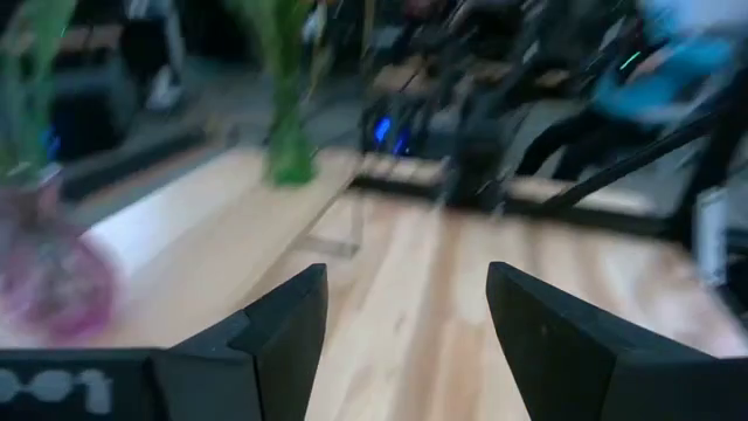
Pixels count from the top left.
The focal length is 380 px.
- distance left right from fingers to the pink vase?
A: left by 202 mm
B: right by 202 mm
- A
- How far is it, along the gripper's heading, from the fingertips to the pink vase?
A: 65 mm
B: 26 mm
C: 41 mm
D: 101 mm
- D
